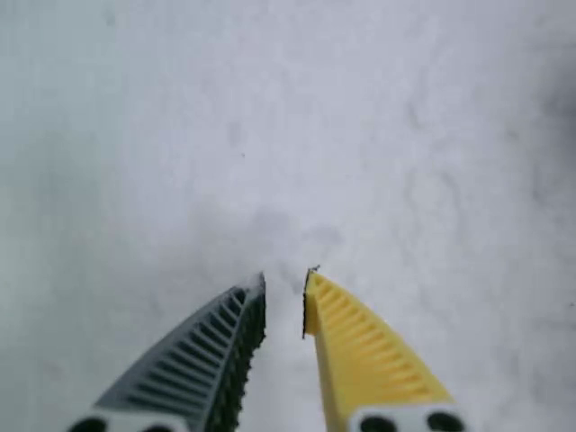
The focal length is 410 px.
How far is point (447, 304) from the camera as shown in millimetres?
144

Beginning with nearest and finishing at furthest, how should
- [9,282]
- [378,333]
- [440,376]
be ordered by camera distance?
[378,333]
[440,376]
[9,282]

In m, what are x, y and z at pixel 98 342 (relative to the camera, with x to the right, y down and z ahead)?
(-0.072, 0.048, 0.156)

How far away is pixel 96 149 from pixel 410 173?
12.5 centimetres

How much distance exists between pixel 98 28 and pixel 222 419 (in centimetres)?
16.6

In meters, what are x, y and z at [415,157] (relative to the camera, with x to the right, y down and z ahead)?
(0.048, -0.022, 0.152)

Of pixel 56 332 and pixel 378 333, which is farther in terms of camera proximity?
pixel 56 332

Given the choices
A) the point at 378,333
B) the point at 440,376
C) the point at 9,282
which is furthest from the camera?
the point at 9,282

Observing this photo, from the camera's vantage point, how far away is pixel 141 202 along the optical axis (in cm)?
16.1

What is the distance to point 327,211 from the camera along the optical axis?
0.15 m

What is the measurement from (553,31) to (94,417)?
189mm

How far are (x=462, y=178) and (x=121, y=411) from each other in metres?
0.13

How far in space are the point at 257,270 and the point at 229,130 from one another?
0.185 ft

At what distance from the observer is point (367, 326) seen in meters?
0.11

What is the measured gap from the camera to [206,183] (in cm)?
15.9

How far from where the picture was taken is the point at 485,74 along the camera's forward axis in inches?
6.02

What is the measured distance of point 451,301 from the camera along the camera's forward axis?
14.4cm

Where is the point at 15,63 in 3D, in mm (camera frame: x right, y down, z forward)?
(-118, -67, 176)

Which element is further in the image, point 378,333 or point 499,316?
point 499,316

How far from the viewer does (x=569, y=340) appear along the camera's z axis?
0.14 meters

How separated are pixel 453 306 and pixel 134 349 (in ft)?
0.39

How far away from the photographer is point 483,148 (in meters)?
0.15
